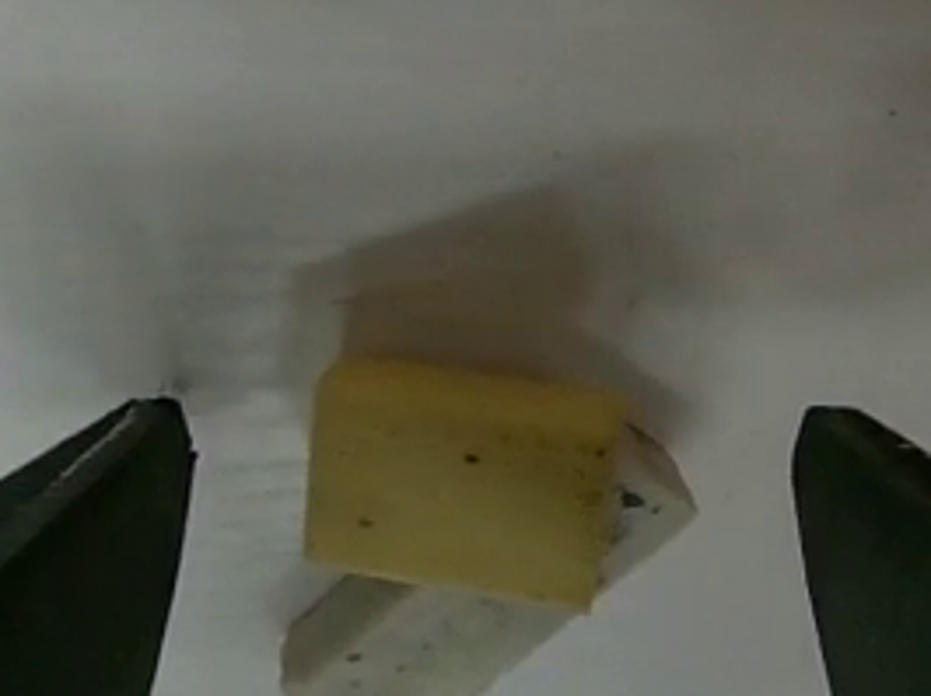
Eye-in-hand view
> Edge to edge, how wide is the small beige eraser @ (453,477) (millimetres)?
Somewhere near 32 millimetres.
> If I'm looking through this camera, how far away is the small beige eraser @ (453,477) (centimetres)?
About 14.4 centimetres from the camera.
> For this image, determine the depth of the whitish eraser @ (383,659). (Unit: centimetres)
Depth: 16.6 centimetres.
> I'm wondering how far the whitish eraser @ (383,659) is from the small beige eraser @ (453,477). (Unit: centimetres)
3.5 centimetres
